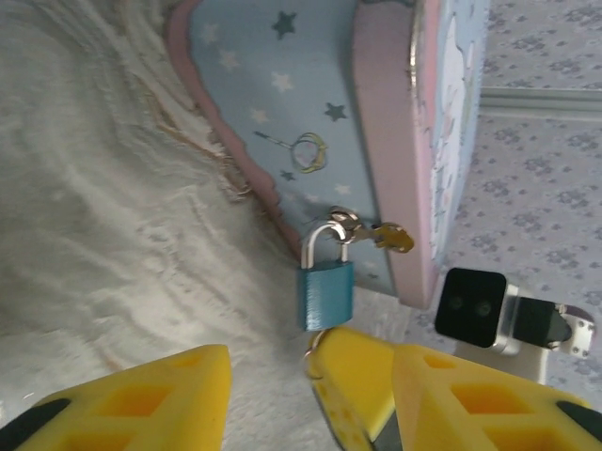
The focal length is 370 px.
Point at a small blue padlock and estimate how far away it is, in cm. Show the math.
Location: (324, 282)
Edge pixels: (325, 222), (325, 328)
Size in the image = 328 - 222 = 106 px
Physical size ≈ 4.2 cm
Depth = focal length · physical size / size in the image = 370 · 4.2 / 106 = 14.7 cm
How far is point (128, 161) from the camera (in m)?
0.11
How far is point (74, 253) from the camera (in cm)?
9.7
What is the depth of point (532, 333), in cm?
18.3
